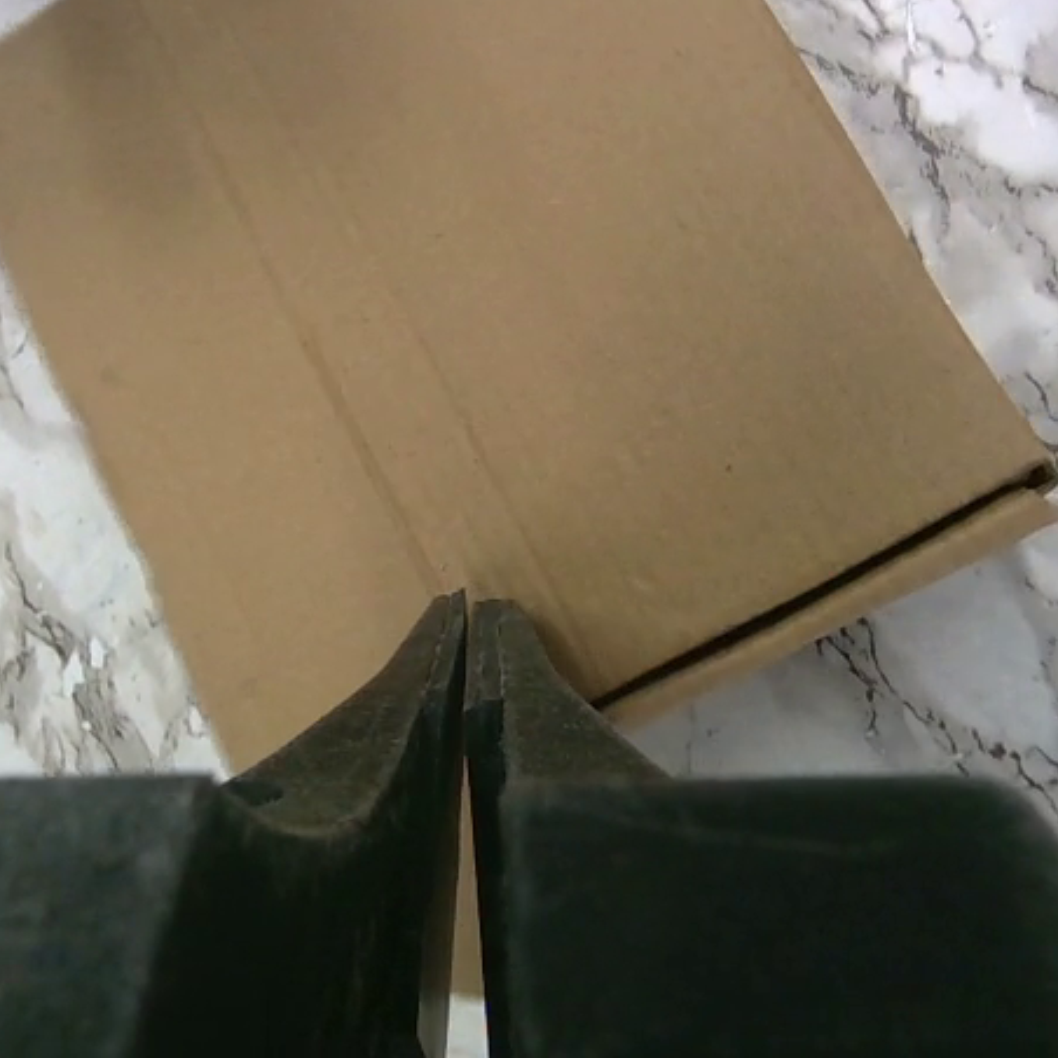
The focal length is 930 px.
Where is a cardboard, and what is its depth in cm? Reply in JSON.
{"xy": [471, 260], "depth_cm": 15.1}
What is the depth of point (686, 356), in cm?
14.0
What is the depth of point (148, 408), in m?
0.169
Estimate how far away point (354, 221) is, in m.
0.158
